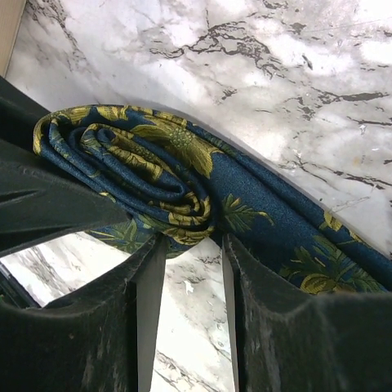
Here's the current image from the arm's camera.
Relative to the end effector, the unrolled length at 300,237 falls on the right.
